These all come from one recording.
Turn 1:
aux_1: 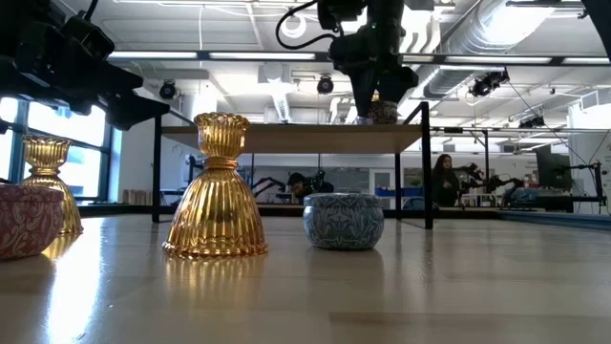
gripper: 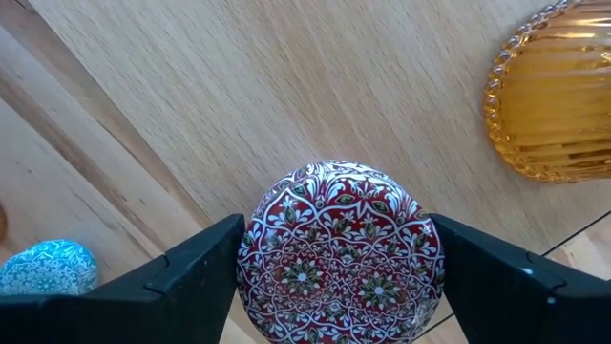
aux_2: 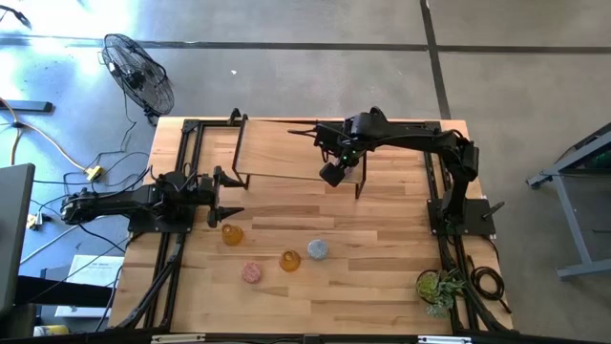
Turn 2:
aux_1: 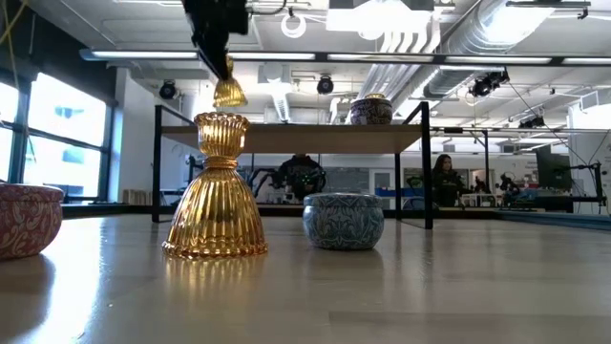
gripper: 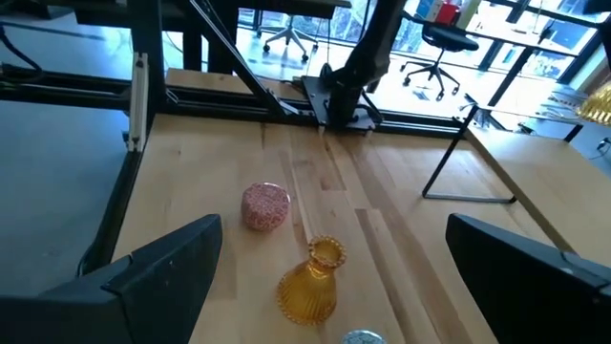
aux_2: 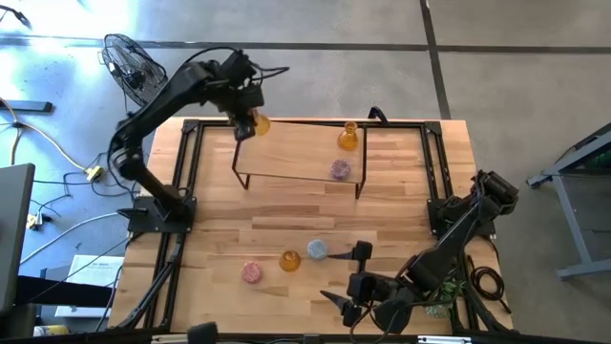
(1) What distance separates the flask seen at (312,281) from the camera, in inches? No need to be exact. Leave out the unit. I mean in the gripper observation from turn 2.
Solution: 13
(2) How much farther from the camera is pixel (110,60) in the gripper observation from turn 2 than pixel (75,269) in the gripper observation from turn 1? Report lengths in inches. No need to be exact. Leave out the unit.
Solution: 72
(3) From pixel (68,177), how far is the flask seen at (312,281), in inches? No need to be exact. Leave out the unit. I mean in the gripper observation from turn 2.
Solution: 60
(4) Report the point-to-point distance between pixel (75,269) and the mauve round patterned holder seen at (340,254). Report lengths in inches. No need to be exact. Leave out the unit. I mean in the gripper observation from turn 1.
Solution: 11
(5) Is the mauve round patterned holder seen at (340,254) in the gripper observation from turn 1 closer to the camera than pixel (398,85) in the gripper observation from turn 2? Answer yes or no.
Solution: Yes
